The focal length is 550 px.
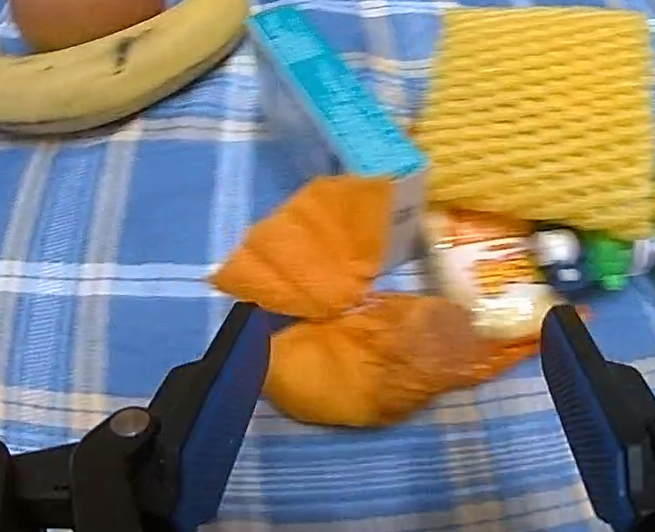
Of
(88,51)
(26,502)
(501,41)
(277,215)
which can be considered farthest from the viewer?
(88,51)

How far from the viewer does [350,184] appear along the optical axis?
0.467ft

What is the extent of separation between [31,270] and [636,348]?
0.219 metres

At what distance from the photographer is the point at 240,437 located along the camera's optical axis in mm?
106

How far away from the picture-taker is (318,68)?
16.5 cm

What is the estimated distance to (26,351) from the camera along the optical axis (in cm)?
16.9

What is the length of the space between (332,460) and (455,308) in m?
0.058

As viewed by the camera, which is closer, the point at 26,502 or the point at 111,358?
the point at 26,502

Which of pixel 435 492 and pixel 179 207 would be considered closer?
pixel 435 492

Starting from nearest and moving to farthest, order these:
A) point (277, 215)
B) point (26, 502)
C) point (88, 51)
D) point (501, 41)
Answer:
1. point (26, 502)
2. point (277, 215)
3. point (501, 41)
4. point (88, 51)

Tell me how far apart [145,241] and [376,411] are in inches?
4.03

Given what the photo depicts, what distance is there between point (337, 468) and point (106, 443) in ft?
0.295

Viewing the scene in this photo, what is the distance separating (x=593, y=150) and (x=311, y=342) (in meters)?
0.101

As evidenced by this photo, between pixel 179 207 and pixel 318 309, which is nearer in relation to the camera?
pixel 318 309

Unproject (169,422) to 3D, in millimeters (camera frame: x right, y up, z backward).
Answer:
(-26, -26, -86)

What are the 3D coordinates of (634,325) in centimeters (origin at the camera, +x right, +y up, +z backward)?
(10.8, -2.5, -17.5)

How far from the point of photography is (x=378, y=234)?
14.5 cm

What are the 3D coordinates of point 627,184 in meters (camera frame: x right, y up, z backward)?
(0.089, 0.022, -0.144)

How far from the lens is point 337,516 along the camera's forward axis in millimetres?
147

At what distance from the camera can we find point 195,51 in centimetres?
21.1

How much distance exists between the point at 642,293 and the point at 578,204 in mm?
62

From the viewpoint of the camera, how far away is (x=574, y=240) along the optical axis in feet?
0.511

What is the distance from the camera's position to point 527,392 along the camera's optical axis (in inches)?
6.47
